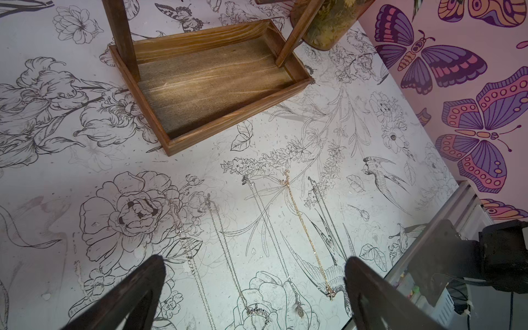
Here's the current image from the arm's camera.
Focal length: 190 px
**Question:** Camera view: the jewelry display stand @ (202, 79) left or right of the gripper?
**Answer:** Left

**Question:** How much does the wrist need to advance for the fingertips to be even with the jewelry display stand? A rough figure will do.
**Answer:** About 280 mm

**Question:** Camera frame question: should the TCP go up or down to point at the jewelry display stand?
**Answer:** Up

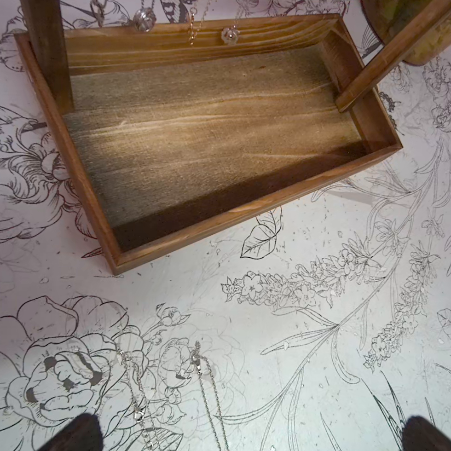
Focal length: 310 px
**Question:** Camera view: the tray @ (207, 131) left or right of the gripper?
**Answer:** Left

**Question:** How much does the wrist need to advance for the fingertips to be even with the tray? A rough figure will do.
**Answer:** About 227 mm

**Question:** Camera frame question: should the TCP go up or down to point at the tray?
**Answer:** Up

